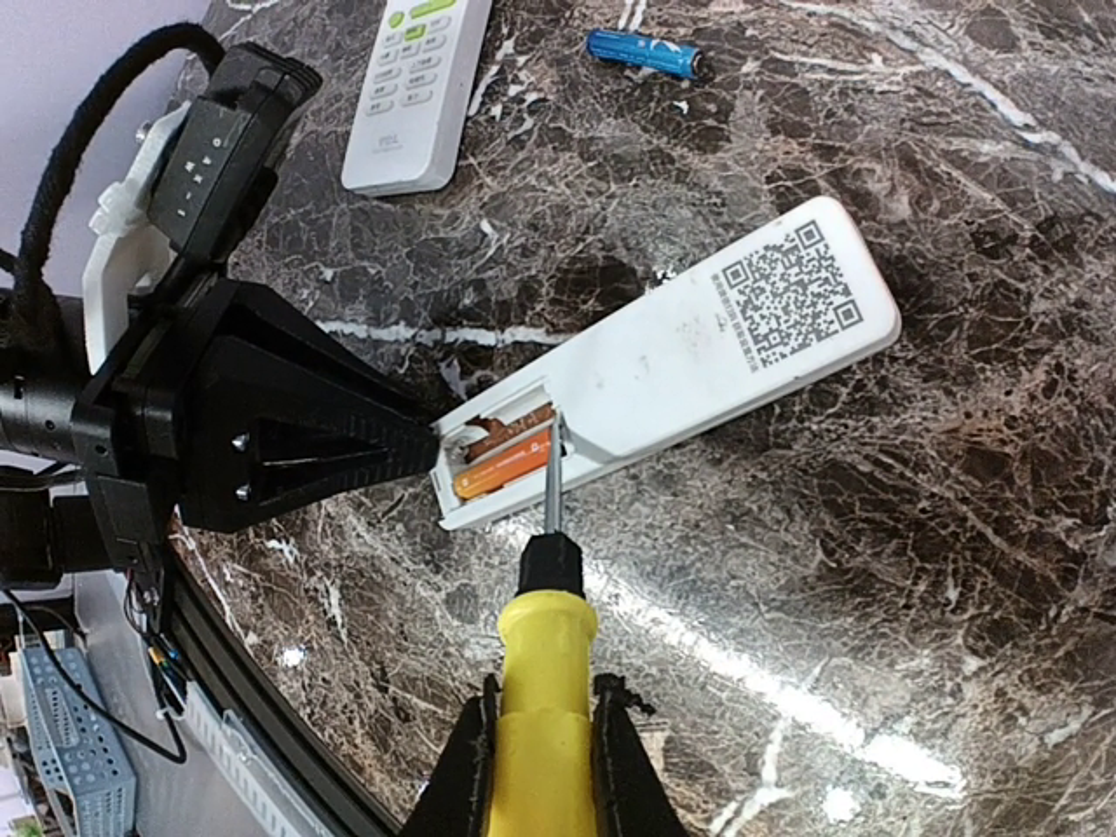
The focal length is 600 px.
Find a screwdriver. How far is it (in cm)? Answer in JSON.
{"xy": [548, 626], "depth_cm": 10.0}
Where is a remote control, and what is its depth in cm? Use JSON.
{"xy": [405, 140], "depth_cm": 21.1}
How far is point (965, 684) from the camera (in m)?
0.119
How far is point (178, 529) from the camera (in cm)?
35.3
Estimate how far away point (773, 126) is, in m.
0.151
